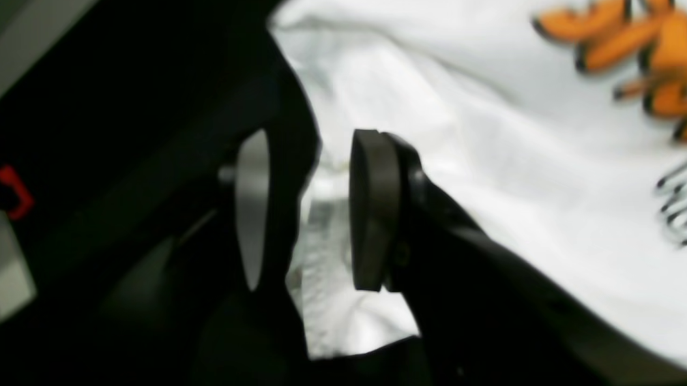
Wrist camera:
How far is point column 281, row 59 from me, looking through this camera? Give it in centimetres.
It's about 26.9 cm away.
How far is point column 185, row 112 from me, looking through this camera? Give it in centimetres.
It's about 30.1 cm away.
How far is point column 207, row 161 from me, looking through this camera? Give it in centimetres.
It's about 29.3 cm away.
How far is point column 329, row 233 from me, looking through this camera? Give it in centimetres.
It's about 23.3 cm away.
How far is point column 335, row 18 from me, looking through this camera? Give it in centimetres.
It's about 24.5 cm away.
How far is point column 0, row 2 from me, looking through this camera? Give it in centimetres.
It's about 35.0 cm away.
